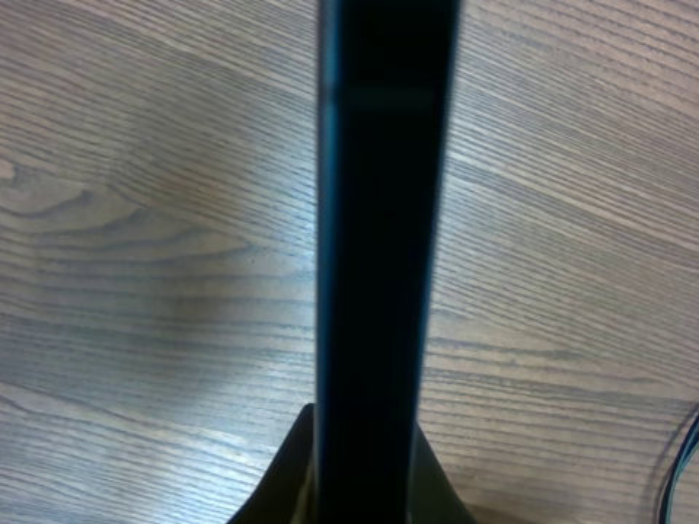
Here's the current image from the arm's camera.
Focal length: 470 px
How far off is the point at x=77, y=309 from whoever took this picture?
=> approx. 269 millimetres
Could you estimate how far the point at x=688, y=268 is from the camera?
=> approx. 340 millimetres
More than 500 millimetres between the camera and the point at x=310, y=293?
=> no
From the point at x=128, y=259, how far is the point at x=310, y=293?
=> approx. 108 millimetres
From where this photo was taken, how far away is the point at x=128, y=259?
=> approx. 270 millimetres
